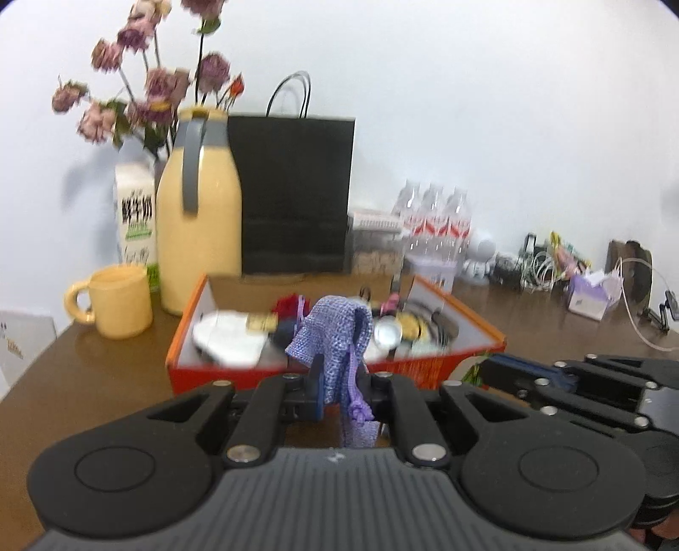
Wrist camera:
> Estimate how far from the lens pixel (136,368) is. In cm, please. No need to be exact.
The depth is 31 centimetres.
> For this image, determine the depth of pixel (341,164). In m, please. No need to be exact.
0.55 metres or so.
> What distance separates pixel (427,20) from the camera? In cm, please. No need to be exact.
Roughly 56 centimetres.
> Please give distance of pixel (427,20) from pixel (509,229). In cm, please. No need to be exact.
Just about 61 centimetres.
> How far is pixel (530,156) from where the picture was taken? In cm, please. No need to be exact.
Roughly 72 centimetres.
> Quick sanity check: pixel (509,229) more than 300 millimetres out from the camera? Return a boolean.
True
